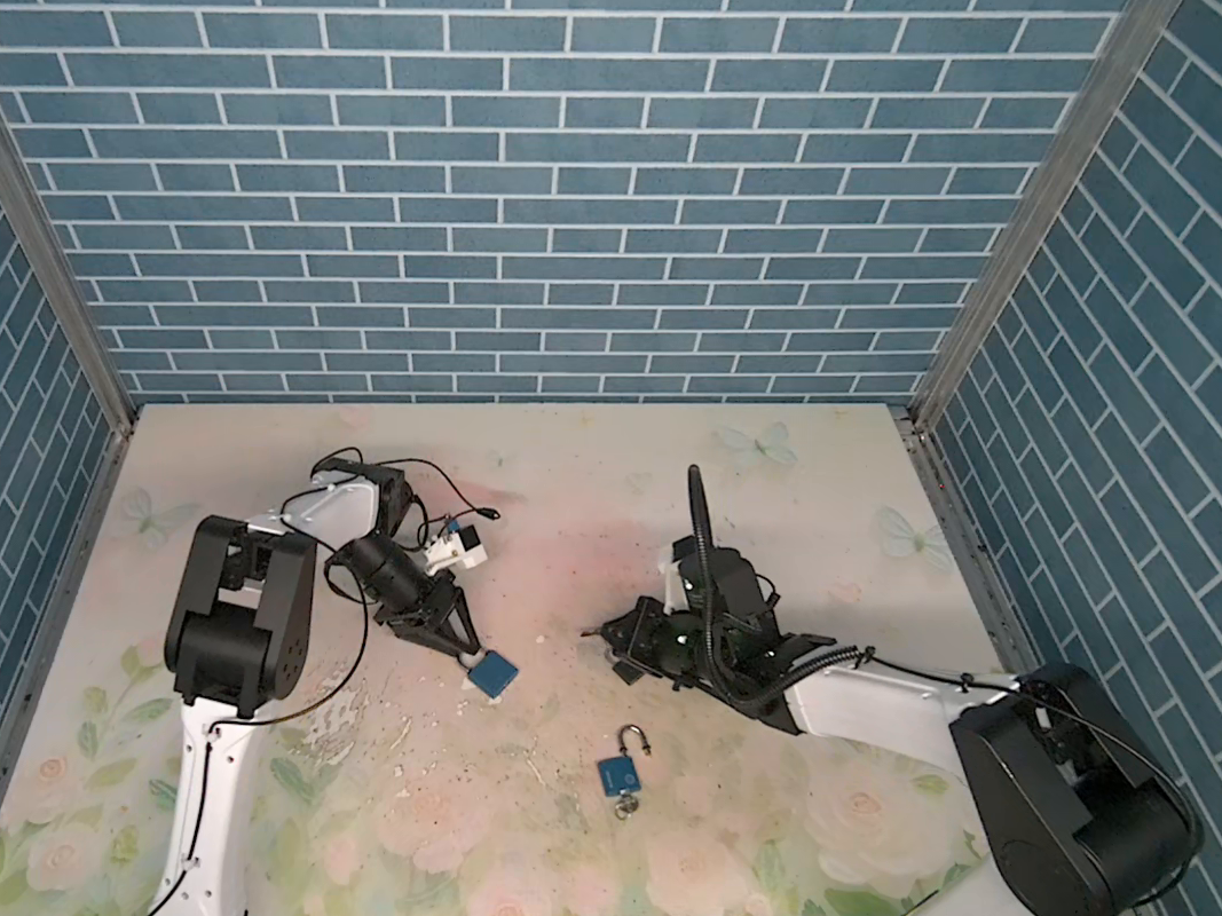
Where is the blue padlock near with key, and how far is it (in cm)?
(619, 775), 88.3 cm
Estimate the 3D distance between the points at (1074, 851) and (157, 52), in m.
1.019
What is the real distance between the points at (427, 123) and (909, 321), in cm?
70.0
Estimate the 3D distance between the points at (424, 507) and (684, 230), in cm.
46.8
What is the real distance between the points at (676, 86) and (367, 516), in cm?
56.5
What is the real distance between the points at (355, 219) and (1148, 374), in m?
0.876
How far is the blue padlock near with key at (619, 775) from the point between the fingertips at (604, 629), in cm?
15.4
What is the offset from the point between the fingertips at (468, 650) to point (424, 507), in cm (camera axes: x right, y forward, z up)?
-5.2, 0.4, 16.5
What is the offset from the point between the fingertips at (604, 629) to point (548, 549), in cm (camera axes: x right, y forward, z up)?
-5.3, 14.7, 7.8
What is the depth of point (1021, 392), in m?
1.063
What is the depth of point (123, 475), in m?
1.168
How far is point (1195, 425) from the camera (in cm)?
79.6
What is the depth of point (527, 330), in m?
1.162
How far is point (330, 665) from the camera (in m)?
0.976
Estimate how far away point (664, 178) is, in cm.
98.5
